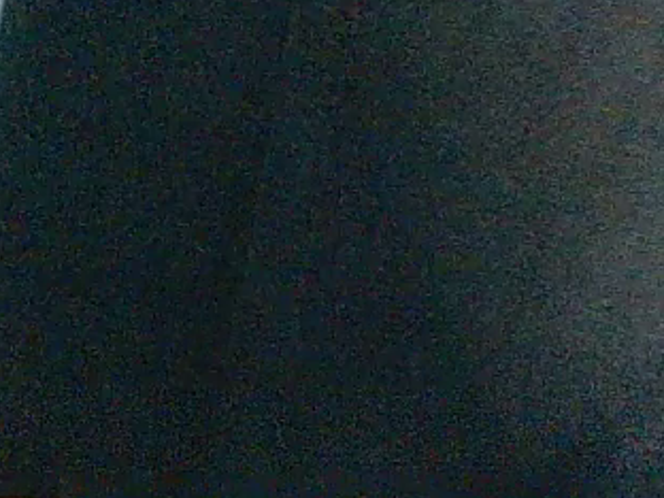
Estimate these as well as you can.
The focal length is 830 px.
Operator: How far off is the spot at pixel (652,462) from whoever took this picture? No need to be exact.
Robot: approximately 11 cm
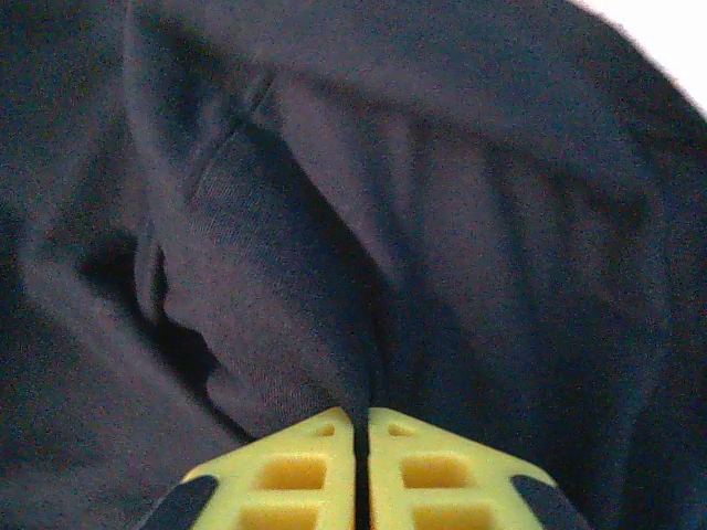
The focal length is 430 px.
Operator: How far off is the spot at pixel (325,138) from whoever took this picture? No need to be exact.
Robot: approximately 15 cm
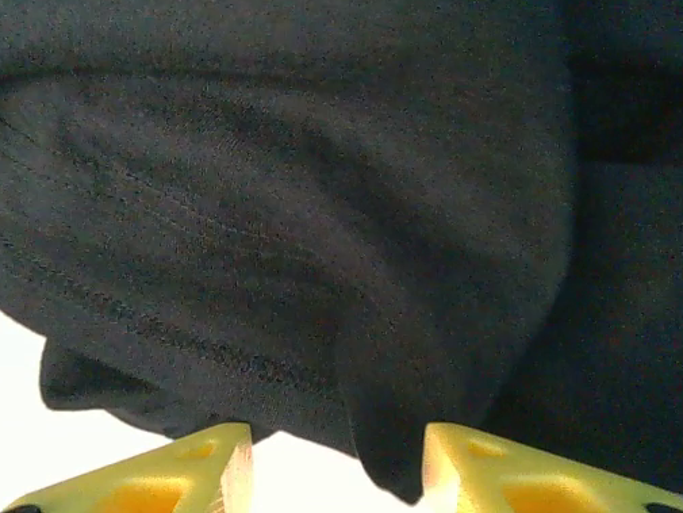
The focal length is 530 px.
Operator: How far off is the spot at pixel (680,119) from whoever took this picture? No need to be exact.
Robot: approximately 13 cm
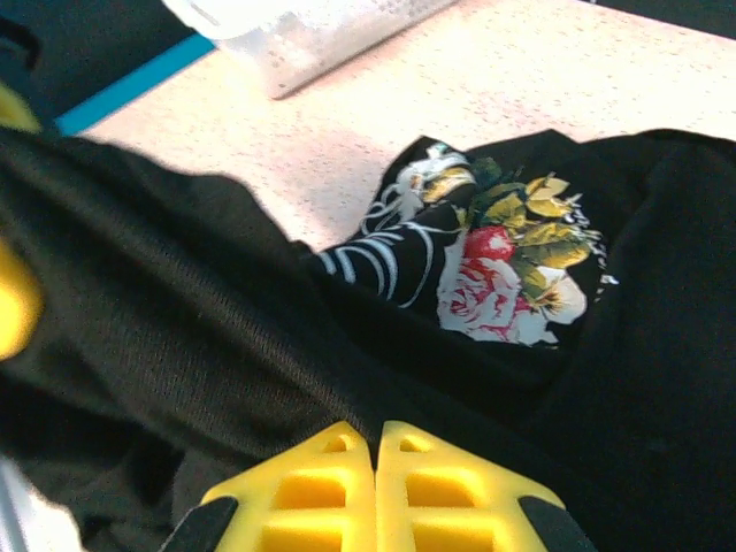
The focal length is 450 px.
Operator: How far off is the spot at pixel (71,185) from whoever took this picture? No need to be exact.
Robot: approximately 8 cm
